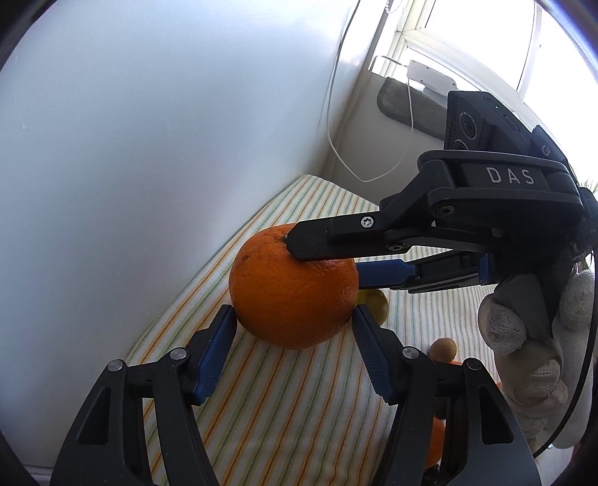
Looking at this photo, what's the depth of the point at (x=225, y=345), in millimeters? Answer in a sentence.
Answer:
Along the camera's viewing axis, the point at (x=225, y=345) is 92 millimeters out.
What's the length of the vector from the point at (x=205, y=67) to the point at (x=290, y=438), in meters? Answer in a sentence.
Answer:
In the real scene, the point at (x=205, y=67) and the point at (x=290, y=438) are separated by 0.189 meters, point to point.
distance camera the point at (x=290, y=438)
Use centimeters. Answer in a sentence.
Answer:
The point at (x=290, y=438) lies at roughly 9.3 centimeters from the camera.
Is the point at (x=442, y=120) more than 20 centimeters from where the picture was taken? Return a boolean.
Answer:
True
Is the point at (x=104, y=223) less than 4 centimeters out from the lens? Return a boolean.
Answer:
False
